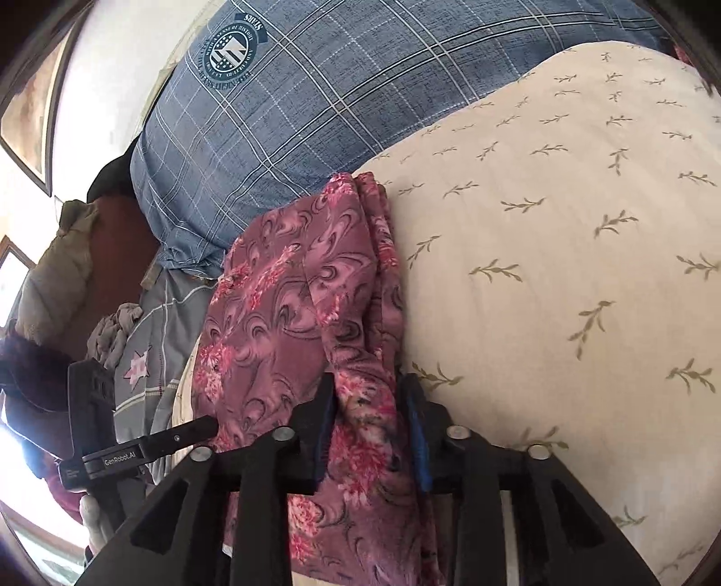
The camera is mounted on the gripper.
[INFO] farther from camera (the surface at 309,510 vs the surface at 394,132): the surface at 394,132
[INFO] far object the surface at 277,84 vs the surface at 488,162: the surface at 277,84
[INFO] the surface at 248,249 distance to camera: 26 cm
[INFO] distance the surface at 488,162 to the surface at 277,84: 36 cm
